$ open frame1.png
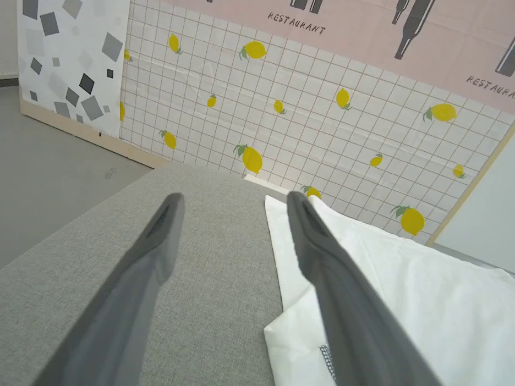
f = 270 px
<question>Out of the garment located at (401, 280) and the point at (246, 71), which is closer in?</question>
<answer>the garment located at (401, 280)</answer>
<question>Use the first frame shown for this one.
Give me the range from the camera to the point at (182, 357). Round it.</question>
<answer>about 8 inches</answer>
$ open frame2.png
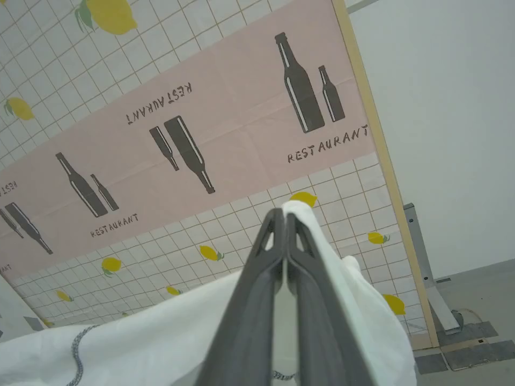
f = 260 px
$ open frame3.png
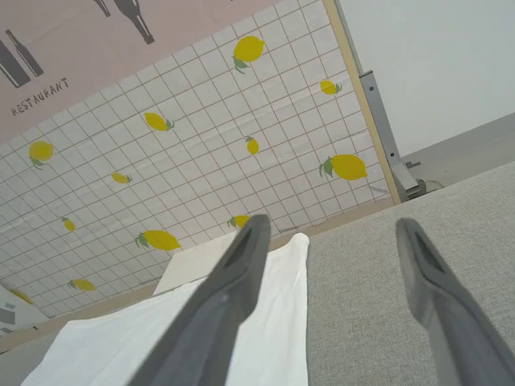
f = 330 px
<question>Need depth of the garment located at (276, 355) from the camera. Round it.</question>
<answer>about 10 inches</answer>
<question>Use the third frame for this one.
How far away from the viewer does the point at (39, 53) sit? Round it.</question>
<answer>about 31 inches</answer>
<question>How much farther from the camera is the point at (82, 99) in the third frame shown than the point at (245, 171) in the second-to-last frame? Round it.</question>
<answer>10 inches</answer>
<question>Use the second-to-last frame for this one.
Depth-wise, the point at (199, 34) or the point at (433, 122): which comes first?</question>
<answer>the point at (199, 34)</answer>
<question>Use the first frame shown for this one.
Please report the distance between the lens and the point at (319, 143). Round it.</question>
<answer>about 37 inches</answer>
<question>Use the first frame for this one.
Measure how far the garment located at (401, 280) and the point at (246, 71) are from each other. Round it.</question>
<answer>about 30 inches</answer>
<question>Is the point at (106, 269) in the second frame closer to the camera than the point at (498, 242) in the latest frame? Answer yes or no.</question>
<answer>no</answer>
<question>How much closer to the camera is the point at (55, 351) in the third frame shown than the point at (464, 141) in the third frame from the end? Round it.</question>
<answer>16 inches</answer>
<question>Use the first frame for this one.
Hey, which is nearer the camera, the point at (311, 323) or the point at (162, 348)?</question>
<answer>the point at (162, 348)</answer>
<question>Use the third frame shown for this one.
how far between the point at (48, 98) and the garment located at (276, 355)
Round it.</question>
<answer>about 33 inches</answer>
